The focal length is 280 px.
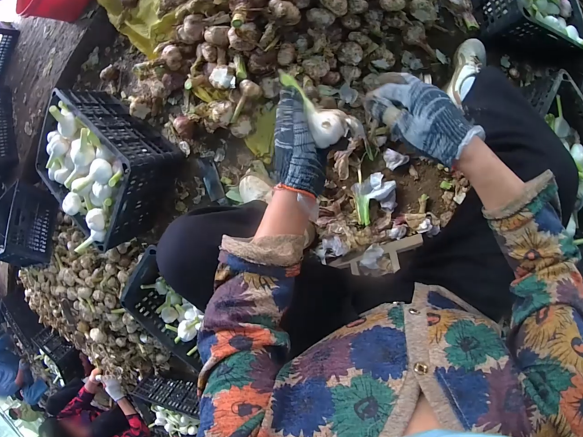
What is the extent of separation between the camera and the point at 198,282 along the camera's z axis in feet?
1.18

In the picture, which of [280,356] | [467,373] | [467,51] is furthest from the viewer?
[467,51]

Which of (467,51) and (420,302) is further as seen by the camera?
(467,51)

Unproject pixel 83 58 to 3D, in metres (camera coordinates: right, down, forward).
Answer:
(-0.773, -0.605, 0.689)

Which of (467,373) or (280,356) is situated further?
(280,356)

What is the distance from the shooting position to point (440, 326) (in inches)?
9.62

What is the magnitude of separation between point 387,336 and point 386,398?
74 millimetres

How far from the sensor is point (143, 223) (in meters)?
0.78

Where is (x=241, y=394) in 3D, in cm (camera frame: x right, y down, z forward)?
(-4.3, 16.8, 22.2)

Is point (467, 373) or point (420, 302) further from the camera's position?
point (420, 302)

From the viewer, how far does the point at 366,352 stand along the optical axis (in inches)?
9.58

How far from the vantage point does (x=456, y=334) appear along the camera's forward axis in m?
0.23

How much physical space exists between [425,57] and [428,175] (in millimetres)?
309

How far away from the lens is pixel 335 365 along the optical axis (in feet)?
0.79

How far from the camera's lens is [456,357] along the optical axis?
0.20m

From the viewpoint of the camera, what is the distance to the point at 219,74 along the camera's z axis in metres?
0.55

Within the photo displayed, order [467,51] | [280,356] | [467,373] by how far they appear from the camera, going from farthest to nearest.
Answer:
[467,51], [280,356], [467,373]

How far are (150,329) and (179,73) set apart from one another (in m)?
0.72

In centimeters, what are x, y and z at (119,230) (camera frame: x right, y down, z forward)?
(-47.1, 3.8, 65.8)

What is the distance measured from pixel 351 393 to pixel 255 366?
0.347ft

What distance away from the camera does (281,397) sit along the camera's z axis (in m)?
0.22

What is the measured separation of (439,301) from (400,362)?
0.17 m

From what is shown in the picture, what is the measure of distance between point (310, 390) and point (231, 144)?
0.64m
